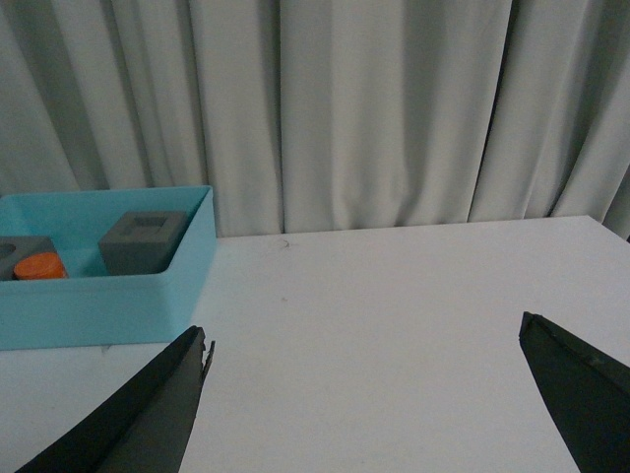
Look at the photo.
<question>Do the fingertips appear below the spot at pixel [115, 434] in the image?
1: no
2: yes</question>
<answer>1</answer>
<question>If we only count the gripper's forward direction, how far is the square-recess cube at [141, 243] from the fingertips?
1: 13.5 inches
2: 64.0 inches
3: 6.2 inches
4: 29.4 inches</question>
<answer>1</answer>
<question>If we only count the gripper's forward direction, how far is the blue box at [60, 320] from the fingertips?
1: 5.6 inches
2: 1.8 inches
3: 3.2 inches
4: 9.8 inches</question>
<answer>4</answer>
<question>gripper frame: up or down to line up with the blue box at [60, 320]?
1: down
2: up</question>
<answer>1</answer>
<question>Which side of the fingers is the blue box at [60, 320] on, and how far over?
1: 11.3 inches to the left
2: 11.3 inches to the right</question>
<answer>1</answer>
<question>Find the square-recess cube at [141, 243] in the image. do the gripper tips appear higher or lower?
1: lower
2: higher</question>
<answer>1</answer>
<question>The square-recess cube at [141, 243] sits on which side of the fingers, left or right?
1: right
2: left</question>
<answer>2</answer>
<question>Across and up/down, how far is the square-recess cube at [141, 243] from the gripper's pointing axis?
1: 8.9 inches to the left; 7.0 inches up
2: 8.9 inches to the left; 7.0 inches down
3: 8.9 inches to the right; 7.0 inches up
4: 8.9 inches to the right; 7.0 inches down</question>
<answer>2</answer>
